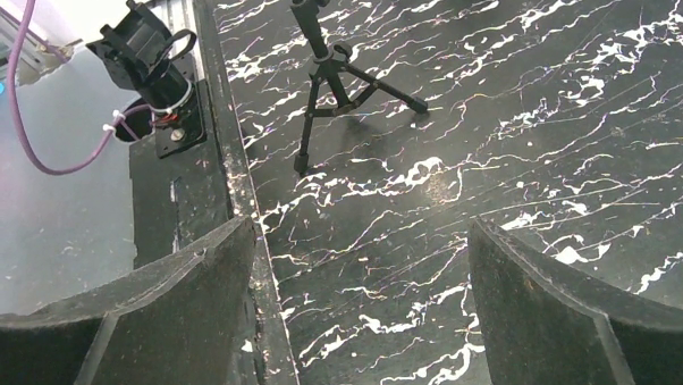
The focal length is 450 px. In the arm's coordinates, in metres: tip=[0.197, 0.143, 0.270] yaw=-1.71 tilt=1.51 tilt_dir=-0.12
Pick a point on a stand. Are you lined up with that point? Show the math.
Stand: pixel (331, 61)
Going straight down, the gripper lands at: (444, 381)
Offset right in the picture ≈ -0.078 m
Offset up in the picture ≈ 0.302 m
Picture right, in the arm's axes = (cos(yaw), sin(yaw)) = (cos(-1.71), sin(-1.71)) = (-0.139, -0.990)
Picture up, in the arm's axes = (-sin(yaw), cos(yaw)) = (0.990, -0.139)
Move = offset right · picture right + offset up · picture up = -0.078 · (-0.139, -0.990) + 0.302 · (0.990, -0.139) = (0.310, 0.035) m
Target = tip + move = (0.197, 0.143) + (0.310, 0.035) = (0.507, 0.178) m
Length of the move = √(0.310² + 0.035²) = 0.312 m
Lined up (within 0.02 m)? 0.312 ≥ 0.02, so no
